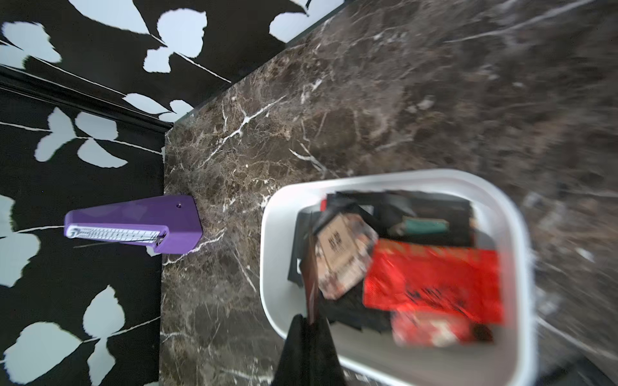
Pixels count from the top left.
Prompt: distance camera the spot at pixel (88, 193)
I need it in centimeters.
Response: 51.0 cm

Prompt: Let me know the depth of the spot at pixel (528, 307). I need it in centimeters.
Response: 13.7 cm

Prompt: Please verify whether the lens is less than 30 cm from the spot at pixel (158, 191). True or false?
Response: false

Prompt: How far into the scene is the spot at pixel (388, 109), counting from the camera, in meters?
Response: 0.261 m

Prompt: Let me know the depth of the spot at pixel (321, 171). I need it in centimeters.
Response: 31.0 cm

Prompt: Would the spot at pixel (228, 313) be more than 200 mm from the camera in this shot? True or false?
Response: true

